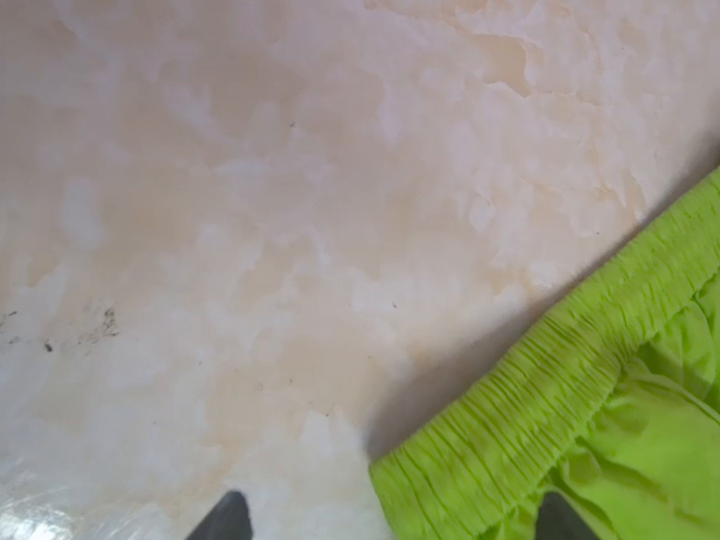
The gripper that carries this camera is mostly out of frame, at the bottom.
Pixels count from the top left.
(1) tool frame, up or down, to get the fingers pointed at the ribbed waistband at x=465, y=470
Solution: down
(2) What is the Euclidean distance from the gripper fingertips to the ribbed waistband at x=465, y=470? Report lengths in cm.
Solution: approximately 11.3 centimetres
